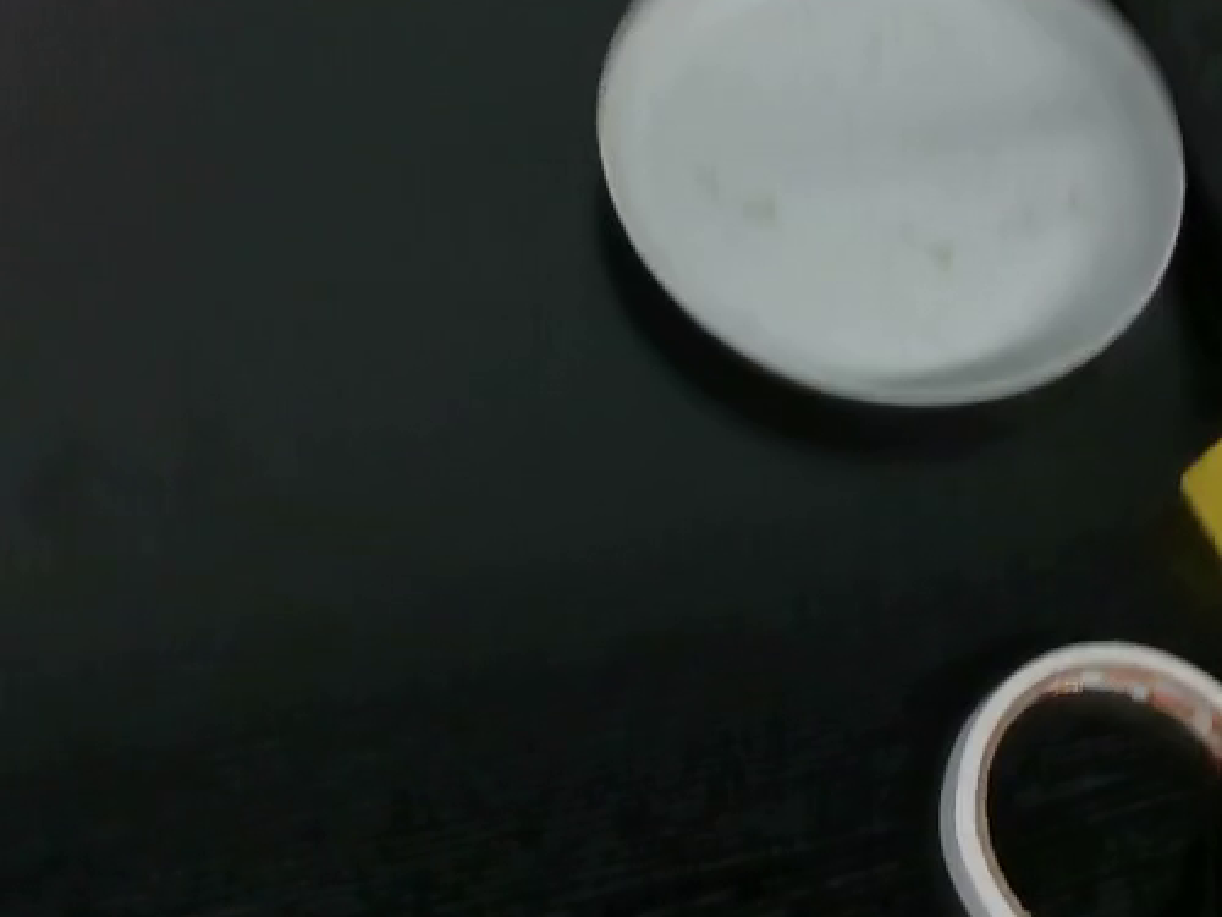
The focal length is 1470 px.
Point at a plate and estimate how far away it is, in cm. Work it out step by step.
Location: (890, 143)
Endpoints: (600, 154), (1181, 154)
Span in the image = 1181 − 600 = 581 px
Actual span ≈ 19.6 cm
Distance = focal length × actual span / span in the image = 1470 × 19.6 / 581 = 49.6 cm
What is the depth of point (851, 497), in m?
0.442
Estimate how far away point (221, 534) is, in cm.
41.2
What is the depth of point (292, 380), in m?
0.436
